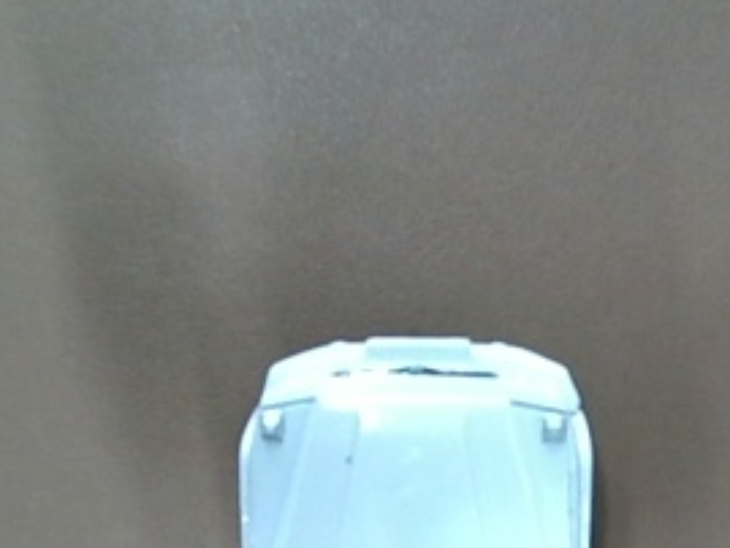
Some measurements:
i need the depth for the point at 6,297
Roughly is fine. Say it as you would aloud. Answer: Eighteen centimetres
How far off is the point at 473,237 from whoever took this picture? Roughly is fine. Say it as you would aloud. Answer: Seventeen centimetres
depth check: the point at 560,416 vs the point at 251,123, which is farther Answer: The point at 251,123
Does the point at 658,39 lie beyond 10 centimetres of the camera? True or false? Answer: True
